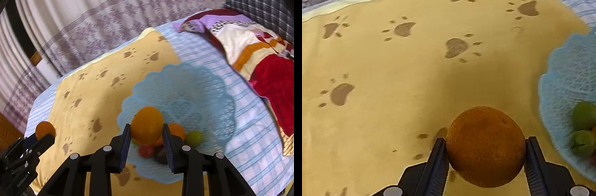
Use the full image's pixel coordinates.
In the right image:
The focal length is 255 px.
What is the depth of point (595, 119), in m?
0.269
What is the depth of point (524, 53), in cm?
37.0
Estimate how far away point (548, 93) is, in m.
0.282
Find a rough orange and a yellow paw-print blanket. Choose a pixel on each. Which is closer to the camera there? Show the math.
Rough orange: pixel (486, 146), depth ≈ 10.2 cm
Yellow paw-print blanket: pixel (365, 97), depth ≈ 32.6 cm
Depths: 10.2 < 32.6
Closer: rough orange
